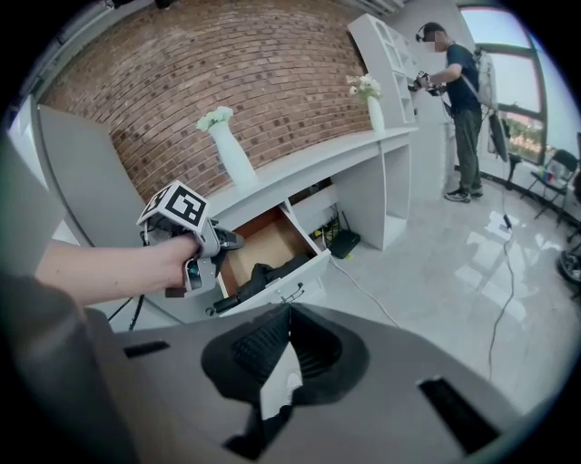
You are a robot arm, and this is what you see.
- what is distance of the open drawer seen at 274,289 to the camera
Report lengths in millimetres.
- 287 millimetres or so.
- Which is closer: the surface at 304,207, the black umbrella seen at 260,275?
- The black umbrella seen at 260,275, I think.
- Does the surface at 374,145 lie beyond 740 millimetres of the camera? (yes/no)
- No.
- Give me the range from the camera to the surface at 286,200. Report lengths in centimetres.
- The camera is 43.6 centimetres from the surface at 286,200.
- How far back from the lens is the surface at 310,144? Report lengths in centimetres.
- It's 92.0 centimetres away.
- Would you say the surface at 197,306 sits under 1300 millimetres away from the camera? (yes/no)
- Yes.
